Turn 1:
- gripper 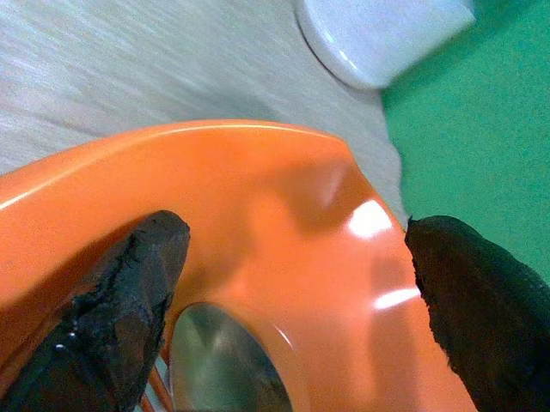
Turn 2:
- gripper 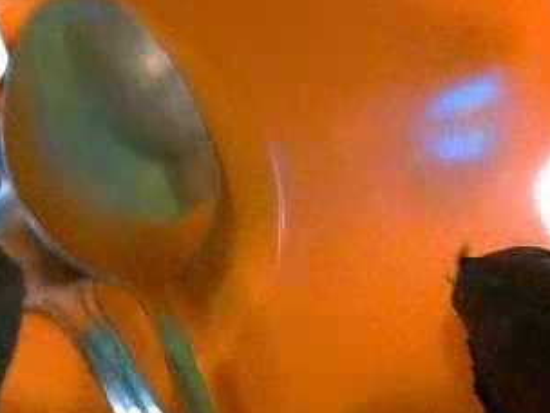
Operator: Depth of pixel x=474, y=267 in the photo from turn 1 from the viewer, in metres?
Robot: 0.072 m
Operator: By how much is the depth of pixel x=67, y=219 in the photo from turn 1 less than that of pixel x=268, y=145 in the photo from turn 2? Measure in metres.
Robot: 0.078 m
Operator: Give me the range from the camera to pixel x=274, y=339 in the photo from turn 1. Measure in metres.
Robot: 0.148 m
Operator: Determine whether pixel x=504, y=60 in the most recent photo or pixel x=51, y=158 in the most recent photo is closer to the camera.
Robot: pixel x=51, y=158 in the most recent photo
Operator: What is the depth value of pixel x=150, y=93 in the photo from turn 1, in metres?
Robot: 0.156 m
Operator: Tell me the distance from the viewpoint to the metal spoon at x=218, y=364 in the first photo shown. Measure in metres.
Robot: 0.127 m
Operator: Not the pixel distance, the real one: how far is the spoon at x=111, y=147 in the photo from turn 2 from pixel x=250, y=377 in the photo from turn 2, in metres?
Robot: 0.052 m
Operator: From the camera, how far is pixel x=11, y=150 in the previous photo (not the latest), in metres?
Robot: 0.114 m
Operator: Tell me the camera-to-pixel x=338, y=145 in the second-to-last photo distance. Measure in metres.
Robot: 0.133 m
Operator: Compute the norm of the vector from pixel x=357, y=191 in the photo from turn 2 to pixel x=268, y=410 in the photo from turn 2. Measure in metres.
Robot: 0.050 m
